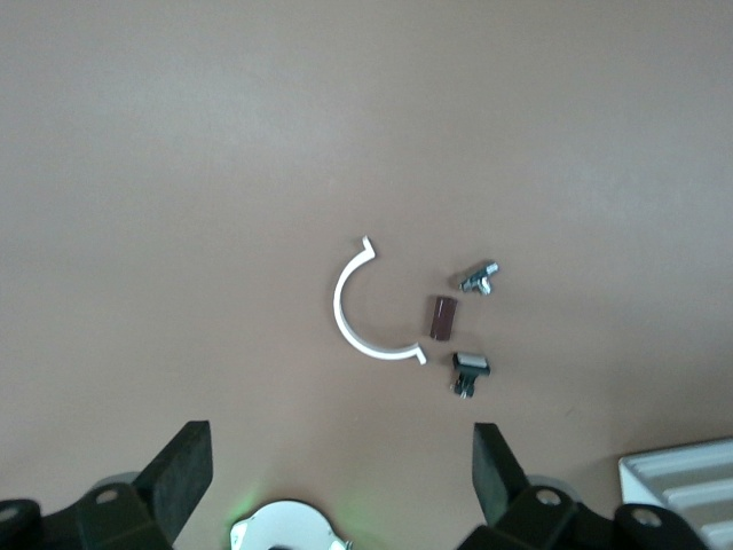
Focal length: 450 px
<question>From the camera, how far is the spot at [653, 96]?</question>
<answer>587 millimeters.</answer>
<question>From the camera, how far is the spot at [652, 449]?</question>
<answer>689 millimeters.</answer>
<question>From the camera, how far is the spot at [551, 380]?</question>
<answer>668 millimeters.</answer>
